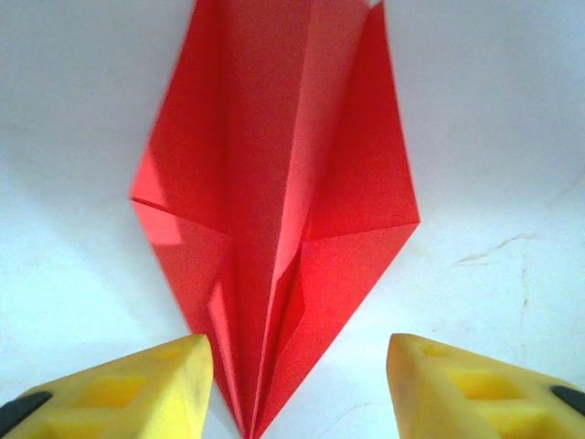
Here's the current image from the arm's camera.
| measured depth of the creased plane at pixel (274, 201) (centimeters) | 14.2 |
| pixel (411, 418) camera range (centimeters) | 7.7 |
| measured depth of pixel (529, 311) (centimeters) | 18.6 |
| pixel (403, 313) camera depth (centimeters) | 17.7 |
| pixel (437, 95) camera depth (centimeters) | 16.8 |
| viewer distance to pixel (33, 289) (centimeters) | 15.6 |
